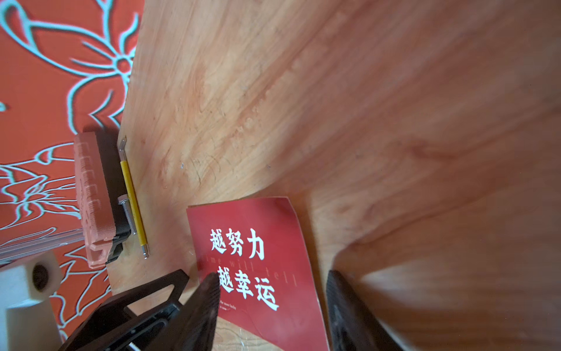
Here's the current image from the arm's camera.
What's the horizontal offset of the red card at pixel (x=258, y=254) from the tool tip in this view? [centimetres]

Something like 1.3 centimetres to the left.

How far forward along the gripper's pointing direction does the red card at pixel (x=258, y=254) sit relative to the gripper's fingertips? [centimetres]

Roughly 3.3 centimetres.

